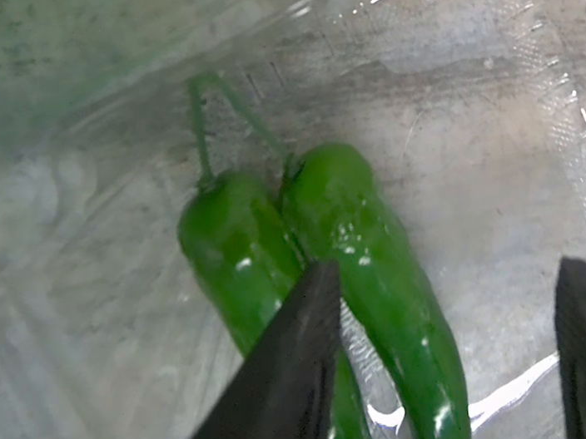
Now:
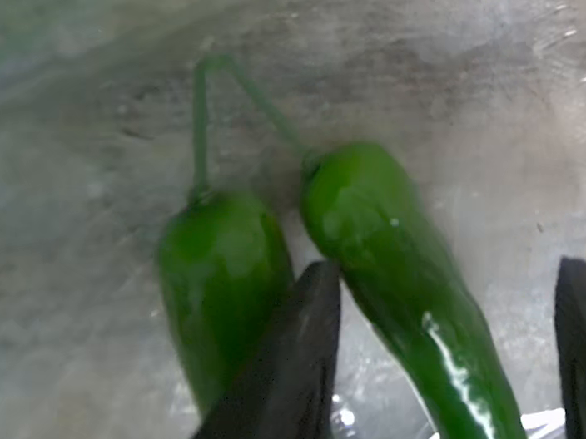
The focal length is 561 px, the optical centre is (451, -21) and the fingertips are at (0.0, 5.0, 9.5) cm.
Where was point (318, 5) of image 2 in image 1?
[307, 39]
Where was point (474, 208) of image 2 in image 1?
[444, 197]
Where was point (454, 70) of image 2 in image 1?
[420, 84]
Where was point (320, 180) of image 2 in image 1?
[303, 181]
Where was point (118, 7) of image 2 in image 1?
[148, 49]
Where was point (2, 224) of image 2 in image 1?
[66, 231]
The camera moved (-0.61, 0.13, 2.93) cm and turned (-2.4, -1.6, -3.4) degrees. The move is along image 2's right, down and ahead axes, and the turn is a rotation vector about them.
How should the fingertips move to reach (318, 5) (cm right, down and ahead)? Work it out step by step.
Match in image 1: (307, 39)
Lens distortion: small
Corrected for the turn = (307, 39) rotated by (2.4, 1.6, 3.4) degrees = (321, 7)
Disparity in x = 321 - 318 = 3 px, too small to triangulate
Estimated depth ≈ 11.2 cm
Right of the camera = (x - centre x) * depth / focal length = (318 - 451) * 11.2 / 561 = -2.7 cm
Down from the camera = (y - centre y) * depth / focal length = (5 - (-21)) * 11.2 / 561 = 0.5 cm
Offset = (right, down, depth) - fingertips = (-2.7, 0.5, 11.2) - (0.0, 5.0, 9.5) = (-2.7, -4.5, 1.7) cm
Between the fingers? no
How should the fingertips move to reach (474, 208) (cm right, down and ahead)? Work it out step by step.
Match in image 1: (444, 197)
Lens distortion: small
Corrected for the turn = (444, 197) rotated by (2.4, 1.6, 3.4) degrees = (448, 170)
Disparity in y = 170 - 208 = -38 px
Pixels from centre = 170 - (-21) = 191 px
Depth = (focal length * move down - pixels from centre * move ahead) / disparity = (561 * 0.13 - 191 * 2.93) / (-38) = (72.93 - 559.63) / (-38) = -486.7 / (-38) = 12.8 cm
Right of the camera ≈ 0.5 cm
Down from the camera ≈ 4.9 cm
Offset = (right, down, depth) - fingertips = (0.5, 4.9, 12.8) - (0.0, 5.0, 9.5) = (0.5, -0.1, 3.3) cm
Between the fingers? no
